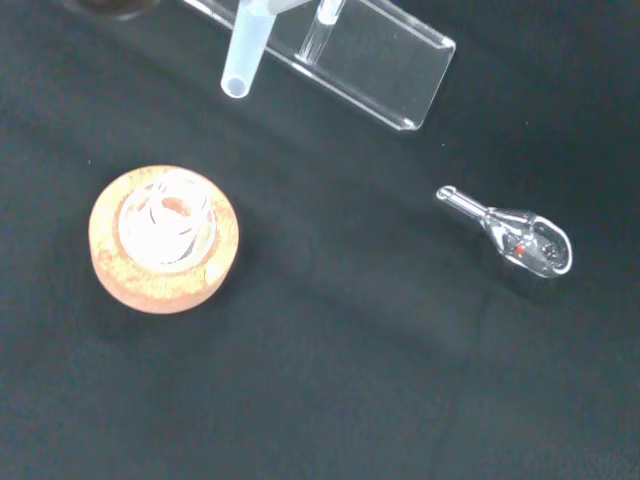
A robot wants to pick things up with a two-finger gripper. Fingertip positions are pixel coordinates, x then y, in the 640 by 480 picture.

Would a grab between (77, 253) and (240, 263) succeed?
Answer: Yes

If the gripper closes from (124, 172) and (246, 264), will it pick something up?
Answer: Yes

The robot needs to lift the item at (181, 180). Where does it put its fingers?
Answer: [[80, 227], [239, 260]]

